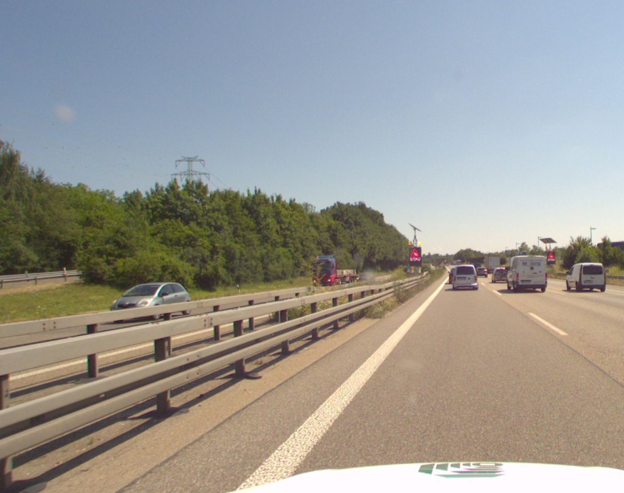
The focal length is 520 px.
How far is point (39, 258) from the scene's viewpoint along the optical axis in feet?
228

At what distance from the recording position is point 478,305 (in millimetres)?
20087

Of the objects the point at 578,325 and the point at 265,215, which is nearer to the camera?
the point at 578,325

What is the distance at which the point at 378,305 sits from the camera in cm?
1767

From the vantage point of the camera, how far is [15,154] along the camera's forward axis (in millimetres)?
65526

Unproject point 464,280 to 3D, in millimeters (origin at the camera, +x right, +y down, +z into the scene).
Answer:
(10242, 2244, 33177)

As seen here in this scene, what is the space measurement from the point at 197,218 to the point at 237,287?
898 cm

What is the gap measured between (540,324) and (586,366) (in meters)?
6.04

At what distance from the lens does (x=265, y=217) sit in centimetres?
7764

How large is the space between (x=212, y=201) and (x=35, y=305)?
33551mm

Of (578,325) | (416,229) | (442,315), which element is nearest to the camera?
(578,325)

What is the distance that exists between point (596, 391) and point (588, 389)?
12cm

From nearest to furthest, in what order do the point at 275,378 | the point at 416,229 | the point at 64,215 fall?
the point at 275,378 < the point at 416,229 < the point at 64,215

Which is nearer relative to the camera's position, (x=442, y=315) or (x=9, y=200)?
(x=442, y=315)

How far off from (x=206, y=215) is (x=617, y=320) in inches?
2281

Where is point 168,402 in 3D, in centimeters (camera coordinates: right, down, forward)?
(-147, 170, 626)

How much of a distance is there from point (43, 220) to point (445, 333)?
212ft

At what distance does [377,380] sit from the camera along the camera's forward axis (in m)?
7.12

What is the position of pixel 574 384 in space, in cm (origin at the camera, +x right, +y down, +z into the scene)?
(337, 176, 601)

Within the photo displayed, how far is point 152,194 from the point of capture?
226ft

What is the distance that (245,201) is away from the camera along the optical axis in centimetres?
7706

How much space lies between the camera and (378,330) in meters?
13.0

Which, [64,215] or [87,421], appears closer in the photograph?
[87,421]
